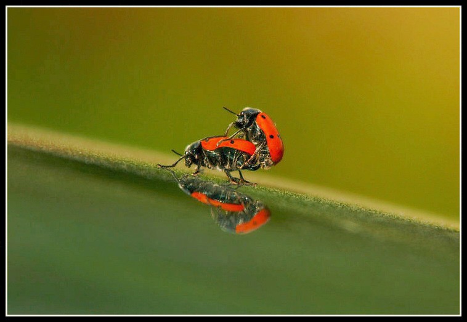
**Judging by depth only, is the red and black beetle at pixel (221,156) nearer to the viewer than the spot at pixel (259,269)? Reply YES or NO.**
NO

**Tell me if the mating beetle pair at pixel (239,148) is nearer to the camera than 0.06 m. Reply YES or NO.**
NO

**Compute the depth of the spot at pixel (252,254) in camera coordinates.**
0.043 m

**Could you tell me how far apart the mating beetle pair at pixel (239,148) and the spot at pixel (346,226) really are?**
0.038 m

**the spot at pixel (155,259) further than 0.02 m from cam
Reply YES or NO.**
YES

